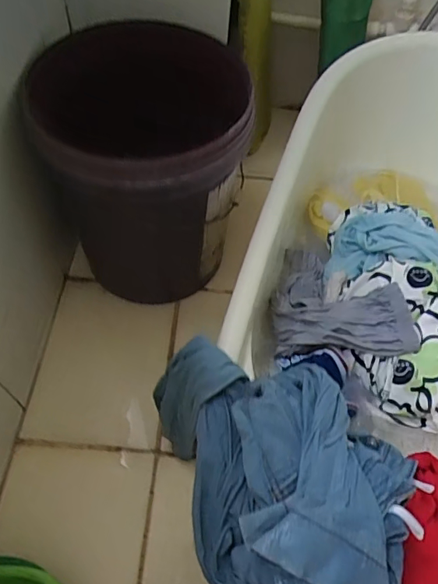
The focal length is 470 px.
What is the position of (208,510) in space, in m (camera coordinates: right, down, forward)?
(-0.010, 0.224, 0.481)

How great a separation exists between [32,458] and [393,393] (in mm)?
538

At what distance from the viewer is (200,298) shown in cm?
88.6

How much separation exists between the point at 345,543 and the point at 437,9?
3.234 feet

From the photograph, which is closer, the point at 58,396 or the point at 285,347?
the point at 285,347

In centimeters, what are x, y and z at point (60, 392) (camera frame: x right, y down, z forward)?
(-27.9, 17.6, 82.3)

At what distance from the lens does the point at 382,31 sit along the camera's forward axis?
101.4 cm

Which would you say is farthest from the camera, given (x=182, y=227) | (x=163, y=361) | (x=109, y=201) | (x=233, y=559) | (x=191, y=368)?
(x=163, y=361)

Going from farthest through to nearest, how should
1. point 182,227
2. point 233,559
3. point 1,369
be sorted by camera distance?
point 1,369, point 182,227, point 233,559

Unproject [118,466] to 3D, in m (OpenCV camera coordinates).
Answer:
(-0.152, 0.263, 0.708)

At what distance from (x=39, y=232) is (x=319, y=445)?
561 mm

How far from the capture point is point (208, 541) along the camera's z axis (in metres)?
0.473

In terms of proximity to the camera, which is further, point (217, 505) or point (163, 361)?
point (163, 361)

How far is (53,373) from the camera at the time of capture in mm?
824

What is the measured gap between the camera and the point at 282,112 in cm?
119.2

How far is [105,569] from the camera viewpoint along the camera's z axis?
2.088 feet

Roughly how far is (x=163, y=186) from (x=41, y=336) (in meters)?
0.397

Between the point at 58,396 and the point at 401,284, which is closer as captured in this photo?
the point at 401,284

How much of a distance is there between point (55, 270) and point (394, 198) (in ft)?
2.083

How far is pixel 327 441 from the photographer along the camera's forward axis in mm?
435

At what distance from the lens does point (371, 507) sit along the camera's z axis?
400 millimetres

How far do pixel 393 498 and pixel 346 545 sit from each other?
7.4cm

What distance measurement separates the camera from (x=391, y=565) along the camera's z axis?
38.6 cm
